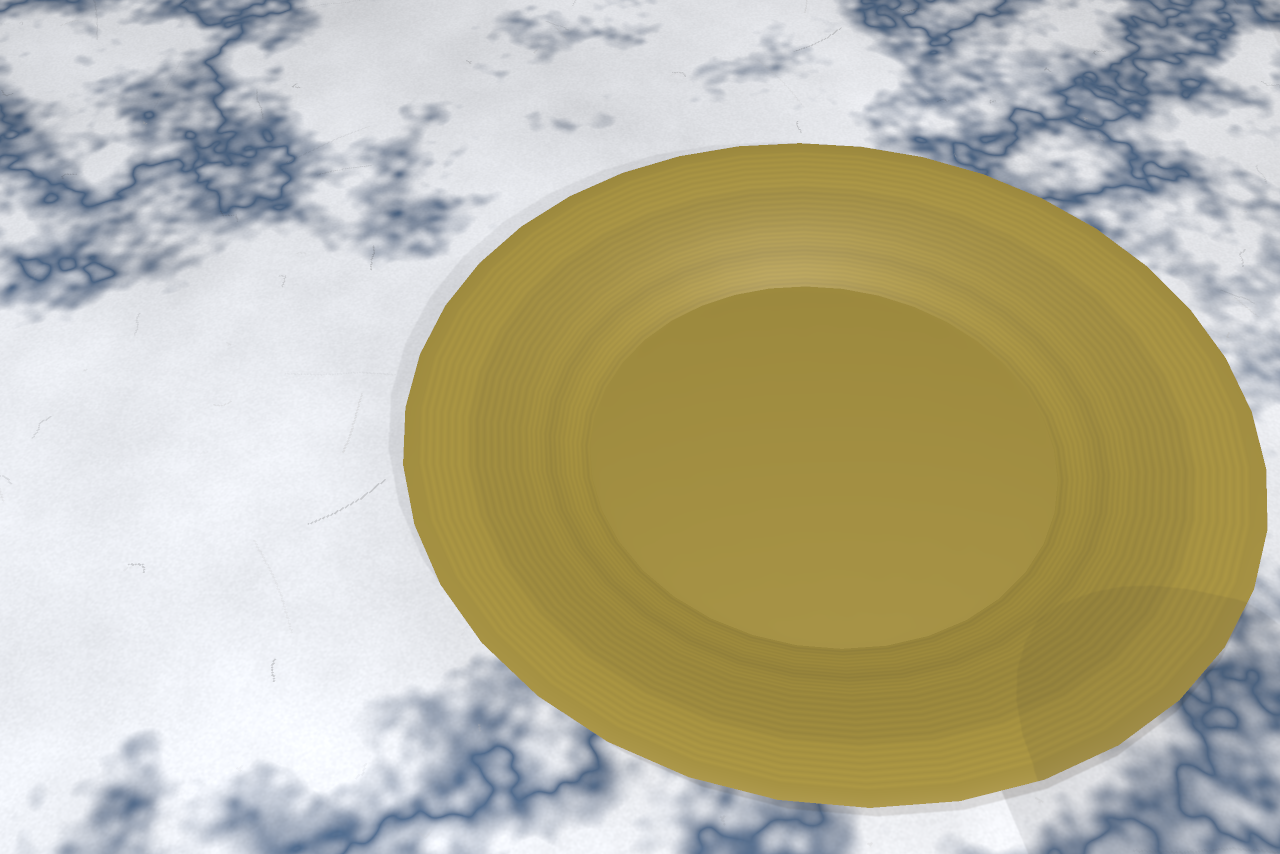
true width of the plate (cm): 17
